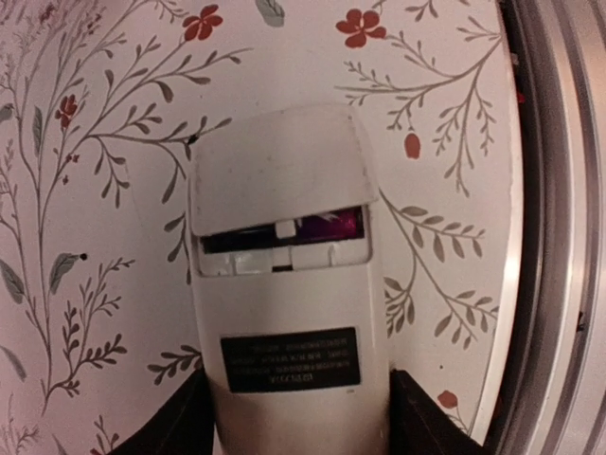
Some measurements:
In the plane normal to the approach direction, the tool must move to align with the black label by 1 millimeter to the right and 20 millimeters up.
